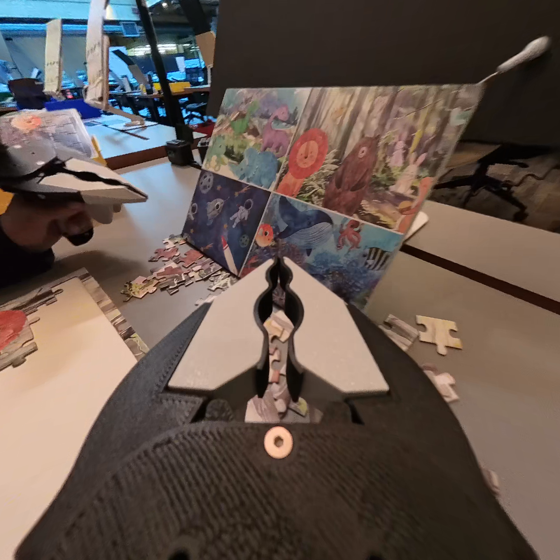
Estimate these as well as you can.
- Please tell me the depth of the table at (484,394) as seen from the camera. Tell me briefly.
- That's 183 millimeters.
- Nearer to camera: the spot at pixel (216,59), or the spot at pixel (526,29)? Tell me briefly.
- The closer one is the spot at pixel (526,29).
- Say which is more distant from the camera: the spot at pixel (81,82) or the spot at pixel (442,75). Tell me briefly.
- The spot at pixel (81,82).
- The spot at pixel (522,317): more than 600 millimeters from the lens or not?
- No
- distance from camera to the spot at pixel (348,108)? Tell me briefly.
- Approximately 221 millimeters.
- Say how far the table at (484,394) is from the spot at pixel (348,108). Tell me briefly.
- Estimated: 270 millimeters.
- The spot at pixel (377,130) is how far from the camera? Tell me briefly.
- Maybe 204 millimeters.
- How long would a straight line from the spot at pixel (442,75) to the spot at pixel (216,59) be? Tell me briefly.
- About 327 millimeters.
